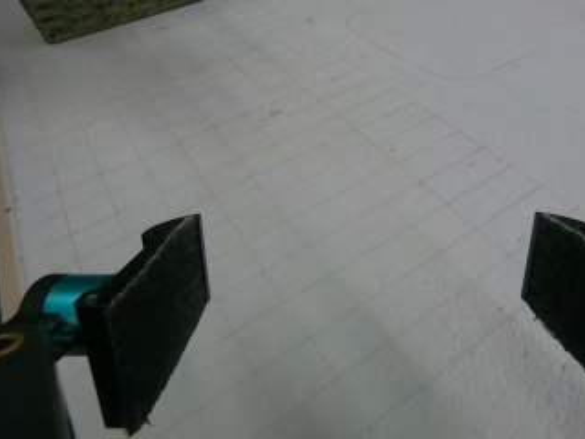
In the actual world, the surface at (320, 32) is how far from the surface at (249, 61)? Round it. Around 7 centimetres
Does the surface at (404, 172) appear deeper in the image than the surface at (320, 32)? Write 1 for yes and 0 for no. 0
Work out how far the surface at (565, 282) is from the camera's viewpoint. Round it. Around 8 centimetres
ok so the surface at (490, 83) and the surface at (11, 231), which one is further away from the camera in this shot The surface at (490, 83)
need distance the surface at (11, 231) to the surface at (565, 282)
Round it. Around 25 centimetres
